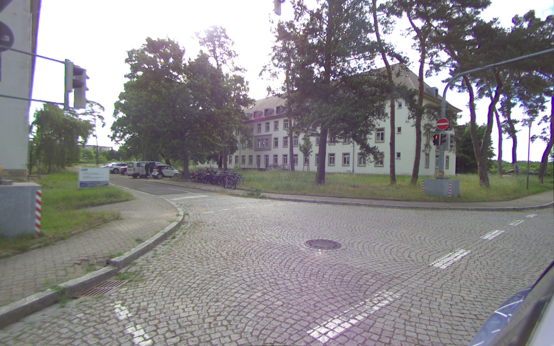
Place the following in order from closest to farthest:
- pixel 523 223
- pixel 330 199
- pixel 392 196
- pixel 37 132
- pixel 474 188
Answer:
pixel 523 223 → pixel 330 199 → pixel 392 196 → pixel 474 188 → pixel 37 132

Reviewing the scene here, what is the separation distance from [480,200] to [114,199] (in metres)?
17.4

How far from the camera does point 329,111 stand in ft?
48.2

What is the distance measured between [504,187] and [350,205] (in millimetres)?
12752

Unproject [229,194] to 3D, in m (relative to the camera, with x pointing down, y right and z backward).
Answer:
(1.30, -2.38, -15.62)

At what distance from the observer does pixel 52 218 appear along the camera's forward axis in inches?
251

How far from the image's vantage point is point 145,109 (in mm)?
24039

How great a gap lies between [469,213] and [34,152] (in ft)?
117

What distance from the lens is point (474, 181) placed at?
74.0 ft

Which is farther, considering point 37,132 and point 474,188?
point 37,132

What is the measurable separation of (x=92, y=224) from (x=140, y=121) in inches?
771

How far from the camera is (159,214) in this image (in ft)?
28.9

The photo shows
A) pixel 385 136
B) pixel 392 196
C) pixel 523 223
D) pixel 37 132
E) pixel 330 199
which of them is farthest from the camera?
pixel 385 136

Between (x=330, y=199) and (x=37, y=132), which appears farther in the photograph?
(x=37, y=132)

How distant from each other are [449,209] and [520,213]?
7.57ft

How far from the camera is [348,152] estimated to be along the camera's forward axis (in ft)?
155

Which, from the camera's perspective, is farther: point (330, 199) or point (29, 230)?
point (330, 199)

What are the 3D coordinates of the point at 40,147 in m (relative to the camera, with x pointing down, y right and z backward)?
(-2.09, -22.42, -27.58)

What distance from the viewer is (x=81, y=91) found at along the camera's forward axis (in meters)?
6.28

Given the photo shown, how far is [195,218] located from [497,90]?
18.1m

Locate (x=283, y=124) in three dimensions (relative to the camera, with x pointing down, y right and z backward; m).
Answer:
(-8.99, 2.12, -58.74)

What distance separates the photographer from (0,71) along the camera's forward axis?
5213 mm

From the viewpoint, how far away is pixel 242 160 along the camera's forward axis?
230 feet
